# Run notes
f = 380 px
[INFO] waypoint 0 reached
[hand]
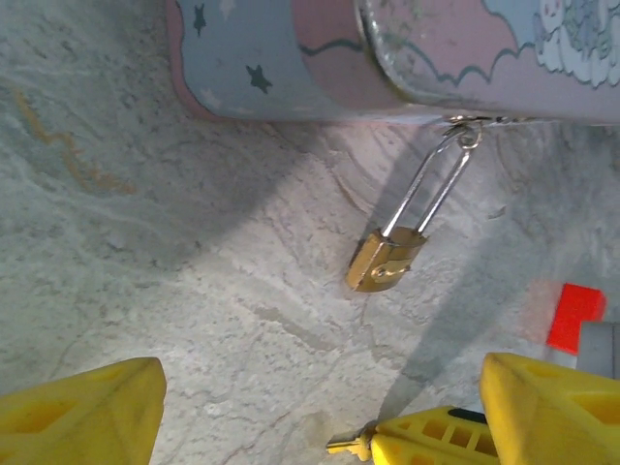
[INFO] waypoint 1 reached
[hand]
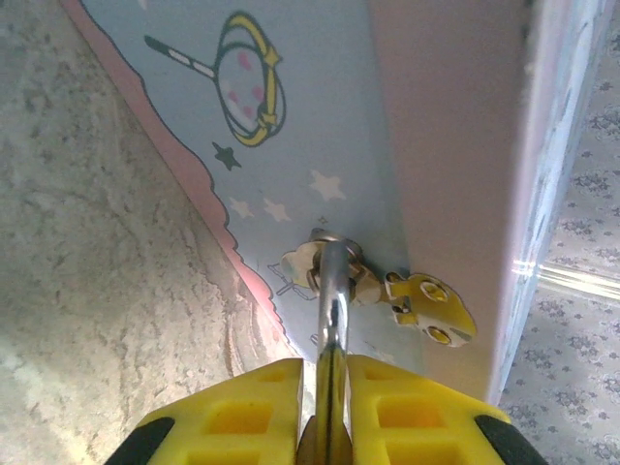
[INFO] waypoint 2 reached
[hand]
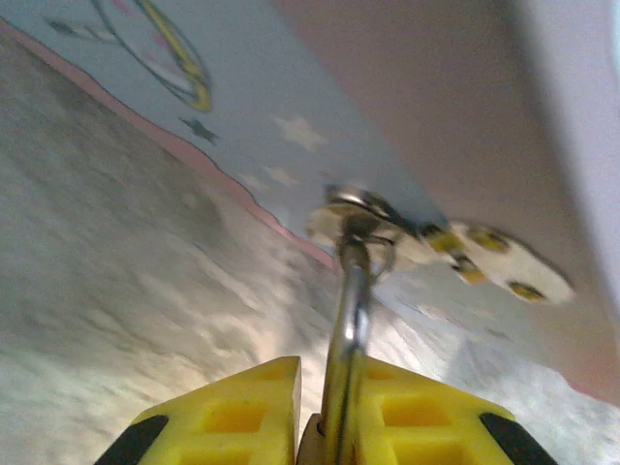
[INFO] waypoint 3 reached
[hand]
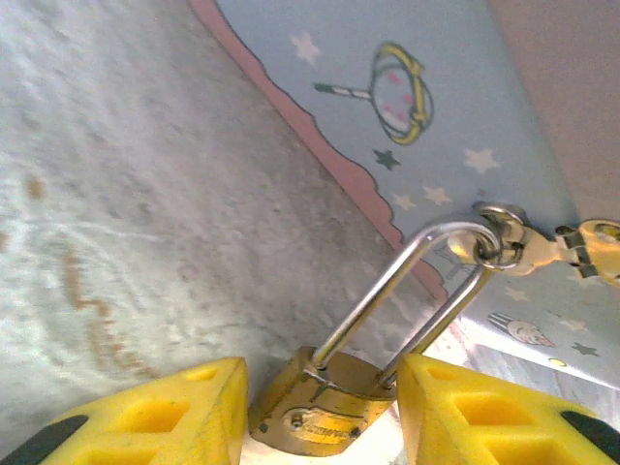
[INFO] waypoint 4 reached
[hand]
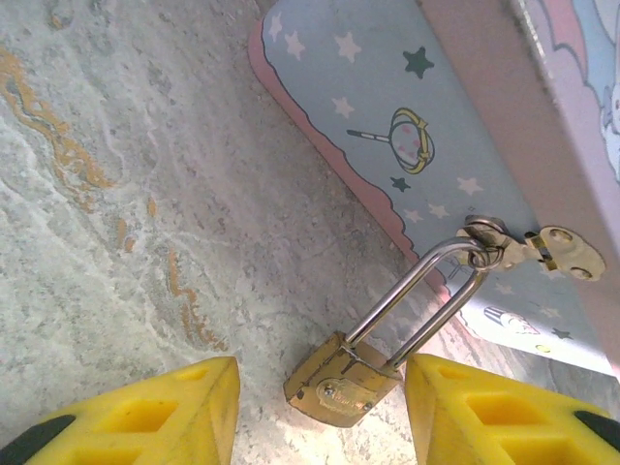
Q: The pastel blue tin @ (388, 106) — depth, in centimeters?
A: It's roughly 9.2 centimeters from the lens.
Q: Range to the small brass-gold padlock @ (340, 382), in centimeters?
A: Looks like 11.4 centimeters.
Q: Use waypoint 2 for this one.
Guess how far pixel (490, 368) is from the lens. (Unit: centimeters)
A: It's 21.3 centimeters away.
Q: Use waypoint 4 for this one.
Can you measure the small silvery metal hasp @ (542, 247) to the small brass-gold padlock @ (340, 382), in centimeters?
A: Close to 6.8 centimeters.
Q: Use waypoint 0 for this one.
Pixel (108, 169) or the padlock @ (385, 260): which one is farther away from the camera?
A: My answer is the padlock @ (385, 260).
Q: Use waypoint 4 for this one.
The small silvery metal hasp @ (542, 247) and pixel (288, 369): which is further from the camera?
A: Farther: pixel (288, 369)
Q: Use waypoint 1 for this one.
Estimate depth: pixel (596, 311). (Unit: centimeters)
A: It's 75.2 centimeters away.
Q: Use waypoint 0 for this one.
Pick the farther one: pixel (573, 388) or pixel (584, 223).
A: Pixel (584, 223) sits farther back.
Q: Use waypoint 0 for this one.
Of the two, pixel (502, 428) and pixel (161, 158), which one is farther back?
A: It's pixel (161, 158).
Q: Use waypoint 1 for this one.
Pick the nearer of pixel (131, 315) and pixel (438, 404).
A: That would be pixel (438, 404).
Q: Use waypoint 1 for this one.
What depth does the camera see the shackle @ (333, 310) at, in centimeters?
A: Estimated at 7.3 centimeters.
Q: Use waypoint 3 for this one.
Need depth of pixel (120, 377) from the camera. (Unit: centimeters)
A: Its depth is about 8.0 centimeters.
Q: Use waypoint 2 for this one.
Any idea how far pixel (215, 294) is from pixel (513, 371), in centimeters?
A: Close to 22.1 centimeters.
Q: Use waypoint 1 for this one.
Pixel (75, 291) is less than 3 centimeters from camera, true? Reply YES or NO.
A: NO.
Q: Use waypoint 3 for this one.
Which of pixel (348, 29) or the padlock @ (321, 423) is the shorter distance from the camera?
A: Pixel (348, 29) is nearer.
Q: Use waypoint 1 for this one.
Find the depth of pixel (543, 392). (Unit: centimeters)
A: 69.1 centimeters from the camera.
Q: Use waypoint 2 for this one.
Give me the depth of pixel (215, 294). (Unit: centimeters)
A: Around 9.2 centimeters.
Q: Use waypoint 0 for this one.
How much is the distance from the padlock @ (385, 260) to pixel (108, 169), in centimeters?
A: 9.9 centimeters or so.
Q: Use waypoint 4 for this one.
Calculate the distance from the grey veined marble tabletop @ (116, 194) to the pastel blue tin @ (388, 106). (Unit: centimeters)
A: 7.0 centimeters or so.
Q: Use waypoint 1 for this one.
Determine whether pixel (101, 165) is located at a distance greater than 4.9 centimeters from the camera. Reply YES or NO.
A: YES.
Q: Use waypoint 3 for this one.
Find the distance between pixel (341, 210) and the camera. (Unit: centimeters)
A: It's 11.2 centimeters away.
